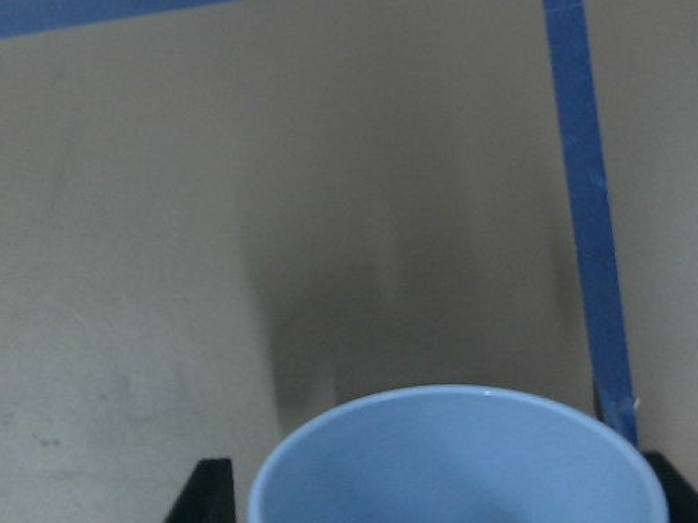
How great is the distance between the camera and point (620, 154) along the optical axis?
157mm

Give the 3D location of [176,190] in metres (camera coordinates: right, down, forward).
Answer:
(-0.041, -0.017, 0.157)

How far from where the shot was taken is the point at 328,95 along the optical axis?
0.153 m

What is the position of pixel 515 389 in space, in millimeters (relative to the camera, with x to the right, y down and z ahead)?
(43, 33, 167)

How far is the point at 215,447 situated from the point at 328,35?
0.106 m

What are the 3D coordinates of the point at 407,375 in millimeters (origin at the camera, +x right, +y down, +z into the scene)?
(15, 29, 166)

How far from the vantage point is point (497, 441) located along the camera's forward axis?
155 millimetres

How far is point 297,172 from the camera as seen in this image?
0.156 meters

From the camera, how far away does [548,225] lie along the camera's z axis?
160mm

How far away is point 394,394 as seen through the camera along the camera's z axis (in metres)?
0.158

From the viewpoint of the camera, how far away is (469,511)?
0.156 meters

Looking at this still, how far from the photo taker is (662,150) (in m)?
0.157

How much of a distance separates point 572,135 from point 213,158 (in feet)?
0.289

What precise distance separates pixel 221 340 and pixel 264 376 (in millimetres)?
14

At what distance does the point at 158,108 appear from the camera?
0.153 m

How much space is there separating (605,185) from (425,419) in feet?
0.241

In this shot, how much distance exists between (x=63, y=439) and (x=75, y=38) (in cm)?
9.8

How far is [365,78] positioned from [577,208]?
0.062 metres
